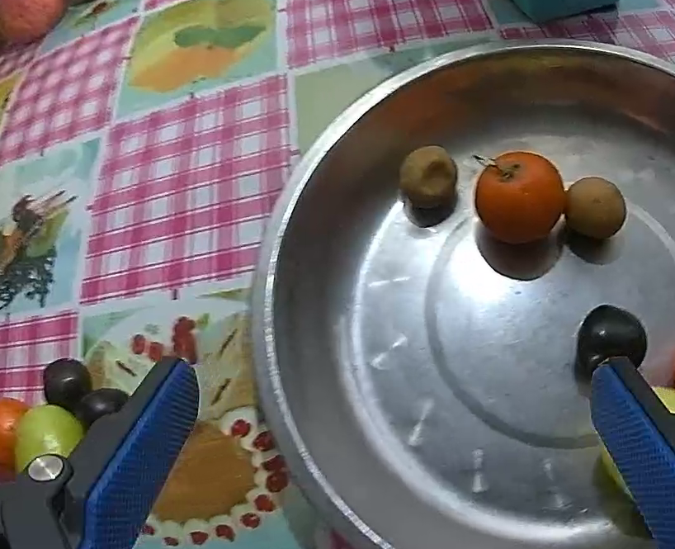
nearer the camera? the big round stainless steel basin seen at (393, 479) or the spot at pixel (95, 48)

the big round stainless steel basin seen at (393, 479)

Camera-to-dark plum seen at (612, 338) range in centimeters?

15.2 centimetres

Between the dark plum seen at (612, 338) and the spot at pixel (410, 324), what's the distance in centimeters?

7.7 centimetres

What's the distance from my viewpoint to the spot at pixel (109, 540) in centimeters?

7.0 centimetres

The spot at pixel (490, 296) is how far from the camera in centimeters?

19.1 centimetres

